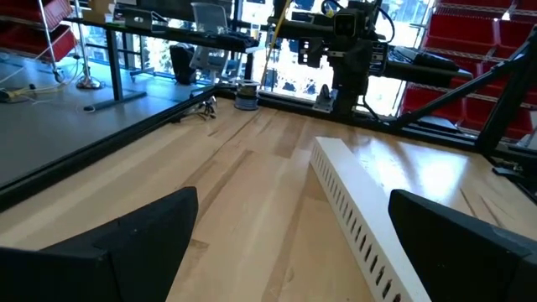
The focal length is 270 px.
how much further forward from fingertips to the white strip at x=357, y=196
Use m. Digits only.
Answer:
0.204
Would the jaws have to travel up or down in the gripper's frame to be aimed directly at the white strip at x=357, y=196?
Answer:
down
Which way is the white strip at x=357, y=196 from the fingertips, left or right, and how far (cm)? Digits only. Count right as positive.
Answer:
+9.6
